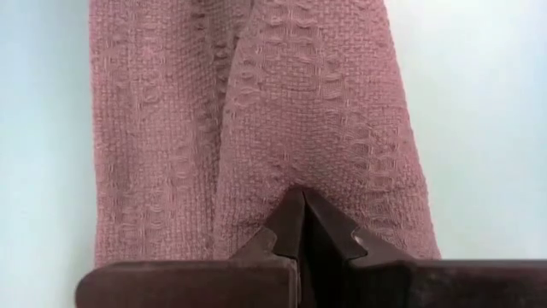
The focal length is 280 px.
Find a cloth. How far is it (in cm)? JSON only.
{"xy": [249, 103], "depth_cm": 11.2}
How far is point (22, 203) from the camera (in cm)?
11.3
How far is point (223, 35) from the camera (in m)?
0.123
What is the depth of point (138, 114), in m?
0.120
